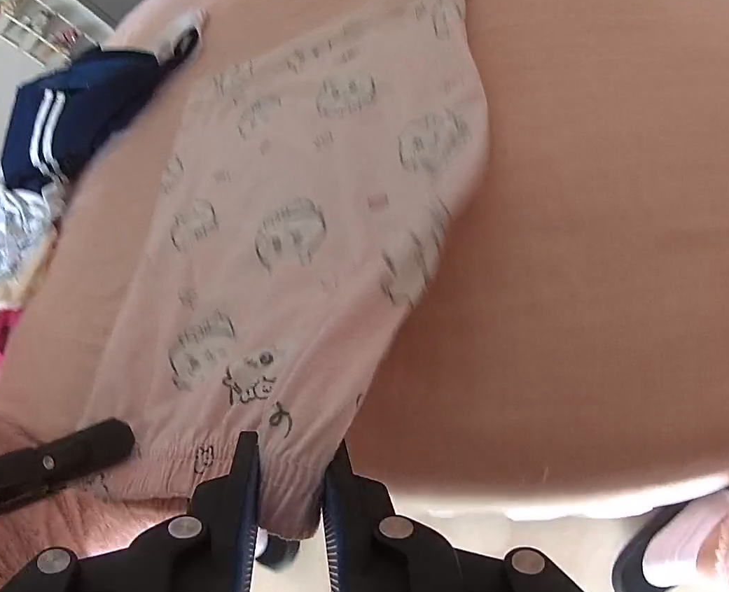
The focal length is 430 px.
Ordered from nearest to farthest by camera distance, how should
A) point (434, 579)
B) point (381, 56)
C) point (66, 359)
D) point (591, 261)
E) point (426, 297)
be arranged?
point (434, 579)
point (591, 261)
point (426, 297)
point (381, 56)
point (66, 359)

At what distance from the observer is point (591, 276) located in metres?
0.13

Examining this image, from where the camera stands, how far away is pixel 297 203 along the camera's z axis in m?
0.20

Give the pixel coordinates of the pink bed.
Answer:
(645,196)

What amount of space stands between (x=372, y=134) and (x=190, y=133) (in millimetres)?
186

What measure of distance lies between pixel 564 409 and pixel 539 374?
0.046 ft

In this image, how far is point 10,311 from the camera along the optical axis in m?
0.40

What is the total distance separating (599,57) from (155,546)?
24.6 centimetres

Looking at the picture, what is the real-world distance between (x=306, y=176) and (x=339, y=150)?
0.82 inches

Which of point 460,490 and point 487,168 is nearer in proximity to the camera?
point 460,490

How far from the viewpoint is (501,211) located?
0.16 m

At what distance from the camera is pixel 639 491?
0.10m

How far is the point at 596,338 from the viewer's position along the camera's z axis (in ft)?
0.40

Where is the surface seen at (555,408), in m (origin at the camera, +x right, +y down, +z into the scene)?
(0.059, 0.032, 0.119)

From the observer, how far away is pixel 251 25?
1.254ft

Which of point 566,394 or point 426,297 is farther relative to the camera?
point 426,297

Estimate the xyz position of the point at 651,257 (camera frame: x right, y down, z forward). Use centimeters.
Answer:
(9.8, -1.5, 12.2)

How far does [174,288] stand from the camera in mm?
210
